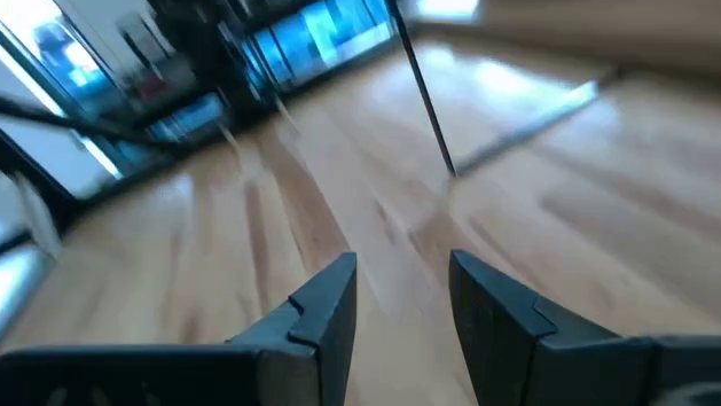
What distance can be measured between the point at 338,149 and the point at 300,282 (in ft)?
0.698

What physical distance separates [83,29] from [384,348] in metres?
3.449

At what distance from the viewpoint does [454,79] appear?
0.500m

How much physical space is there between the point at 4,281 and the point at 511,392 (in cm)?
75.6

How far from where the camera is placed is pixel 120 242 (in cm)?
51.8

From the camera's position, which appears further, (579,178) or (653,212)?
(579,178)

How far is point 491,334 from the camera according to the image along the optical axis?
0.075 m

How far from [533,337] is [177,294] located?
380 millimetres

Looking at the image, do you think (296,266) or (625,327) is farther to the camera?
(296,266)

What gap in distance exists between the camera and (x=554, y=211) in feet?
0.867

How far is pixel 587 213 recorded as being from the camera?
251 millimetres

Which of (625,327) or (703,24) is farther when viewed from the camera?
(703,24)

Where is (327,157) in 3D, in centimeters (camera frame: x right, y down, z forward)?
(-4.1, -5.7, 47.0)

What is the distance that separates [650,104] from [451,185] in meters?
0.181

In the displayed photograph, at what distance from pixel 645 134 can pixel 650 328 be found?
0.174 m

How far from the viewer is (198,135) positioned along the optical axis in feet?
2.229

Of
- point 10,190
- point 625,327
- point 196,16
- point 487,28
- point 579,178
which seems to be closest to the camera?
point 625,327

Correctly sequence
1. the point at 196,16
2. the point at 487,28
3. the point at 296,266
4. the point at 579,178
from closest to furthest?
1. the point at 579,178
2. the point at 296,266
3. the point at 196,16
4. the point at 487,28

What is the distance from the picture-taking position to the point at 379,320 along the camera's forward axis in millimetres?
252

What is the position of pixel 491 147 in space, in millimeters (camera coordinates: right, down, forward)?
(125, -53, 352)

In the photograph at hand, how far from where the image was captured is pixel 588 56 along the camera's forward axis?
40.2 cm

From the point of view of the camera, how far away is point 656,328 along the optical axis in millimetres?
182

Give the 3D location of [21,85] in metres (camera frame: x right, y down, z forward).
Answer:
(-2.532, -0.877, 2.803)
